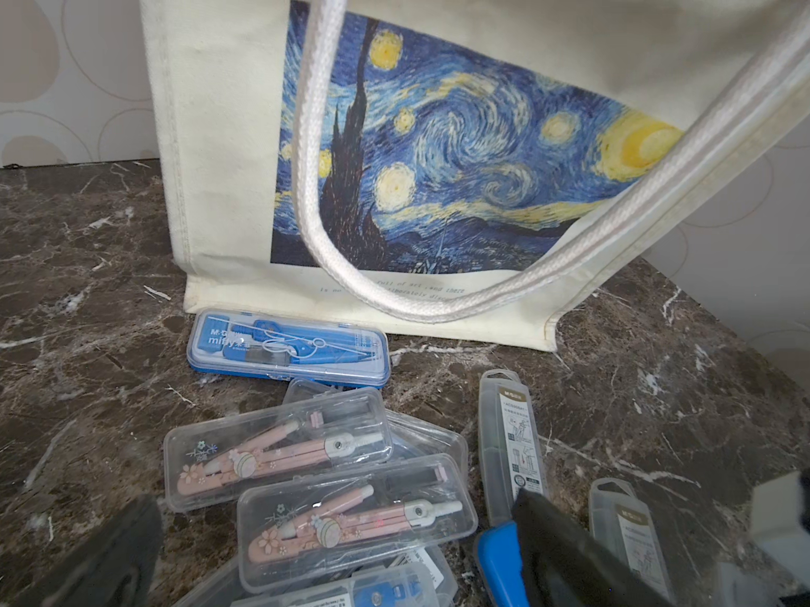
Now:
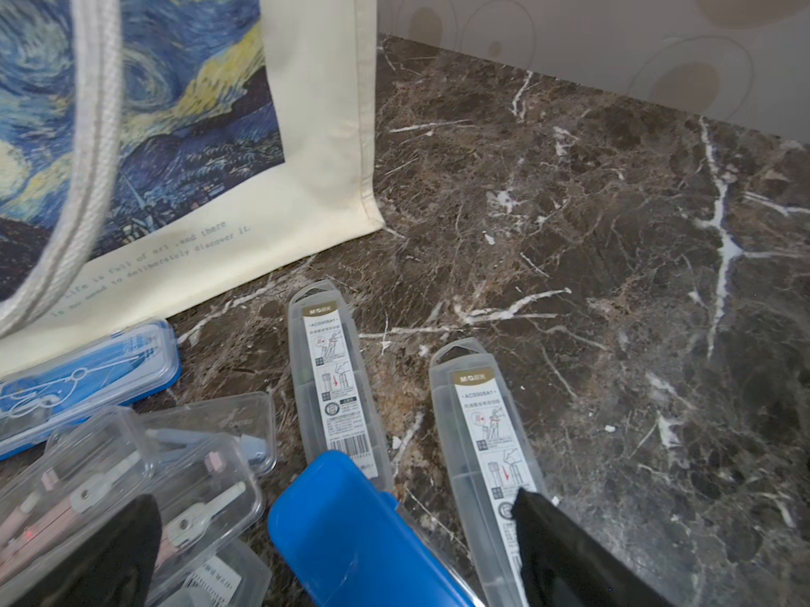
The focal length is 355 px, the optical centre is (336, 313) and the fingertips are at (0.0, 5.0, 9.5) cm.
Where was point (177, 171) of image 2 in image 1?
[468, 244]
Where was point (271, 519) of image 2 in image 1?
[486, 547]
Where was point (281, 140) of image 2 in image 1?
[538, 259]
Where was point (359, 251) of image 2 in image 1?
[532, 360]
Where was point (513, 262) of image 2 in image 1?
[655, 437]
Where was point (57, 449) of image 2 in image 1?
[323, 399]
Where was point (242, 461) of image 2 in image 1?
[460, 485]
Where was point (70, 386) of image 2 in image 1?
[311, 349]
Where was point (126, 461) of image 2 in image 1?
[371, 436]
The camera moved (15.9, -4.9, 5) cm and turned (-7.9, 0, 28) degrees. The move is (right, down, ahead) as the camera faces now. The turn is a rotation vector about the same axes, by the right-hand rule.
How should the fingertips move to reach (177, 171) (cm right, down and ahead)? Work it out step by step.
Same point in image 1: (468, 244)
Lens distortion: small
Corrected for the turn = (468, 244) rotated by (7.9, 0, -28) degrees = (412, 136)
Disparity in x = 412 - 177 = 235 px
Pixels from centre = 412 - 336 = 76 px
Depth = (focal length * move right - pixels from centre * move ahead) / disparity = (355 * 15.9 - 76 * 5) / 235 = (5644.5 - 380) / 235 = 5264.5 / 235 = 22.4 cm
Right of the camera ~ -10.1 cm
Down from the camera ~ -8.4 cm
Offset = (right, down, depth) - fingertips = (-10.1, -8.4, 22.4) - (0.0, 5.0, 9.5) = (-10.1, -13.4, 12.9) cm
Between the fingers? no
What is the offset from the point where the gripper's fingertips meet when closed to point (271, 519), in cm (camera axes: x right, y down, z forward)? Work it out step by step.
Same point in image 1: (486, 547)
Lens distortion: small
Corrected for the turn = (486, 547) rotated by (7.9, 0, -28) degrees = (552, 395)
Disparity in x = 552 - 271 = 281 px
Pixels from centre = 552 - 336 = 216 px
Depth = (focal length * move right - pixels from centre * move ahead) / disparity = (355 * 15.9 - 216 * 5) / 281 = (5644.5 - 1080) / 281 = 4564.5 / 281 = 16.2 cm
Right of the camera ~ -3.0 cm
Down from the camera ~ 8.9 cm
Offset = (right, down, depth) - fingertips = (-3.0, 8.9, 16.2) - (0.0, 5.0, 9.5) = (-3.0, 3.9, 6.7) cm
Between the fingers? no
